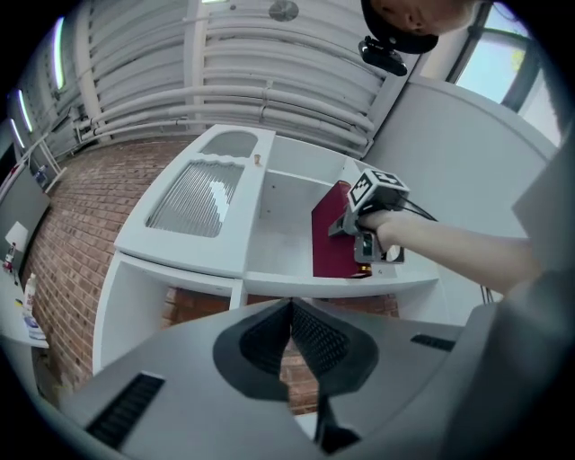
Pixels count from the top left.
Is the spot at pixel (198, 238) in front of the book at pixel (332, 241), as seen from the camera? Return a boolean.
True
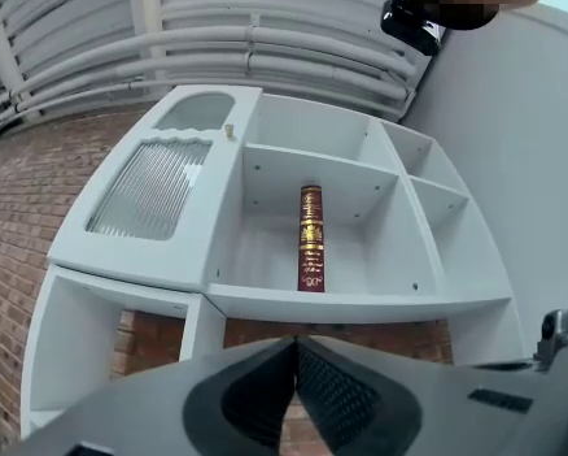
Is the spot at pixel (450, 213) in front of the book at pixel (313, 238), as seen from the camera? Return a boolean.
False
